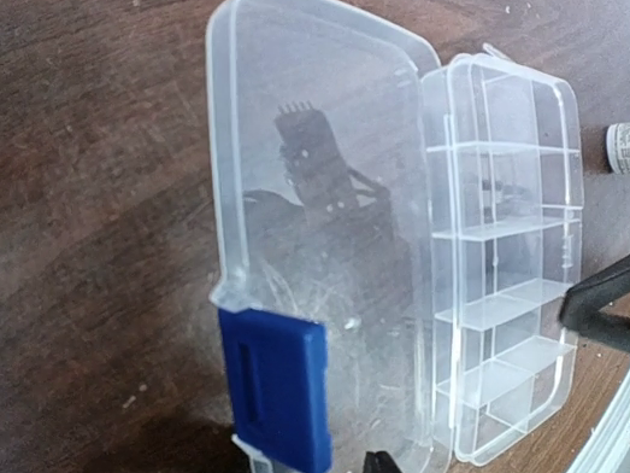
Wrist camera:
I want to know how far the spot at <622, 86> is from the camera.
~21.1 cm
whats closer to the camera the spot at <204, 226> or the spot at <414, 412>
The spot at <204, 226>
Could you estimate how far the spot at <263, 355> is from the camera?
~6.0 cm
